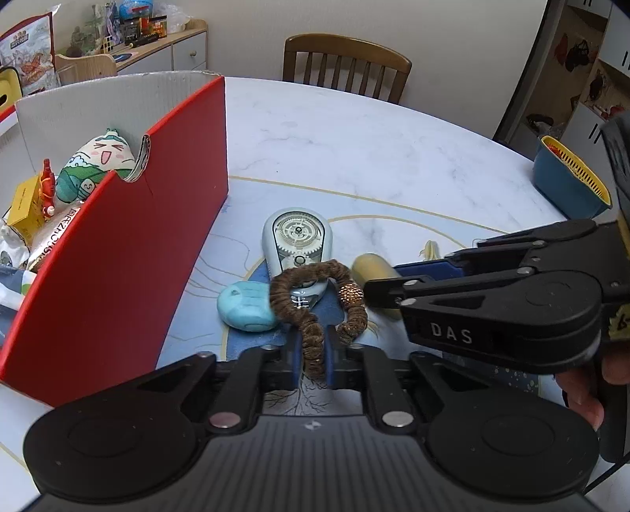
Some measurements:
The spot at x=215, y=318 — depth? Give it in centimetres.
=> Around 17.7 centimetres.
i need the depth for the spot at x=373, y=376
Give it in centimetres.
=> Around 8.2 centimetres.
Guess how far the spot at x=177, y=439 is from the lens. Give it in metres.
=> Around 0.049 metres.
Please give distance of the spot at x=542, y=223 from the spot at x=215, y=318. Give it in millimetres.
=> Around 417 millimetres.
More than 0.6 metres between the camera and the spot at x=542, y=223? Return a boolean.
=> False
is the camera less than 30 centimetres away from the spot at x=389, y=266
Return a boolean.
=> True
